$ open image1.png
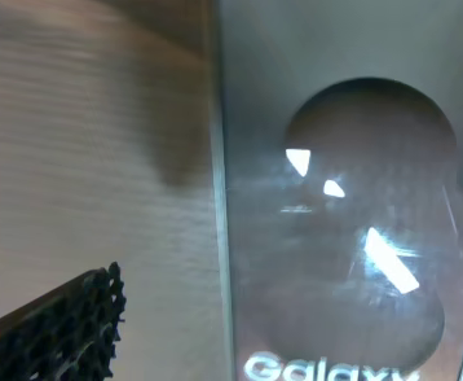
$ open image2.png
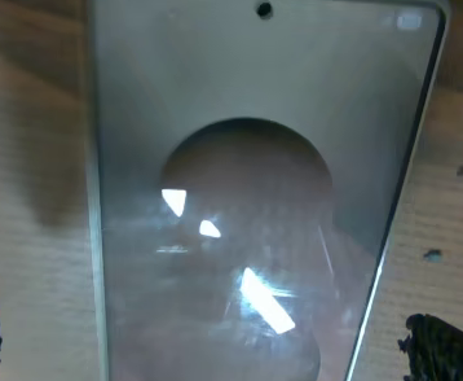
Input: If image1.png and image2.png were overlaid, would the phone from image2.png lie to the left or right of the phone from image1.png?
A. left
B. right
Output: A
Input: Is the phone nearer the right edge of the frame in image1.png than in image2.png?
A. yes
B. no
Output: A
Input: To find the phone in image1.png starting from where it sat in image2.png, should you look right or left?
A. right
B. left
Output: A
